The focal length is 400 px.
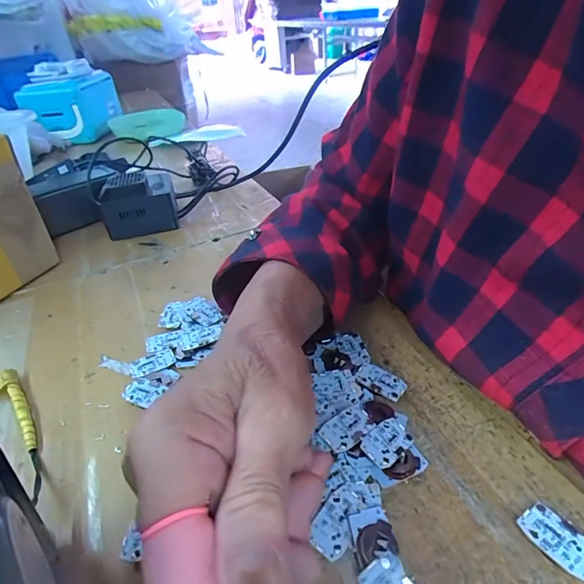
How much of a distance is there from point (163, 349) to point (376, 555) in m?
0.19

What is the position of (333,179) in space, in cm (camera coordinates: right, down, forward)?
(3.4, -9.0, 32.5)

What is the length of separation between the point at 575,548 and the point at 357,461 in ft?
0.32

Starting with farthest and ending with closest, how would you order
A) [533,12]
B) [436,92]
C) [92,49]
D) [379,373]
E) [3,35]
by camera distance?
[92,49] → [3,35] → [379,373] → [436,92] → [533,12]

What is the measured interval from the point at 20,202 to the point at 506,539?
0.42 meters

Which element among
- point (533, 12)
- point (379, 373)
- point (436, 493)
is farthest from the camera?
point (379, 373)

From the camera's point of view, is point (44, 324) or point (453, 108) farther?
point (44, 324)

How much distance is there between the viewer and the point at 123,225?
434 mm

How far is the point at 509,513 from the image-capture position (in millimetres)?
190

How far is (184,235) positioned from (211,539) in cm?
35.7

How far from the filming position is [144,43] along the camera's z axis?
1.09m

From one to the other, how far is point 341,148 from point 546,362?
0.21 metres

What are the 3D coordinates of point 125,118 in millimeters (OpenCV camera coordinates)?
(-327, -342, 796)

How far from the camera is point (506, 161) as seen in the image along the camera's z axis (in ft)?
0.62

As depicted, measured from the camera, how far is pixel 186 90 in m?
1.26

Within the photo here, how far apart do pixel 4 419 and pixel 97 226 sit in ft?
0.90

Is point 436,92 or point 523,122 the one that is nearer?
point 523,122

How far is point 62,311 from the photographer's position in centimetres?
34.6

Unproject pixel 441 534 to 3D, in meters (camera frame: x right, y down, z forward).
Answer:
(0.068, 0.111, 0.184)

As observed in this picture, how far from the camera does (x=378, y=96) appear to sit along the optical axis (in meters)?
0.27

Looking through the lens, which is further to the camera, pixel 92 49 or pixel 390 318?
pixel 92 49

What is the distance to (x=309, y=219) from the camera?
0.29m

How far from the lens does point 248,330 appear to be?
0.610 feet
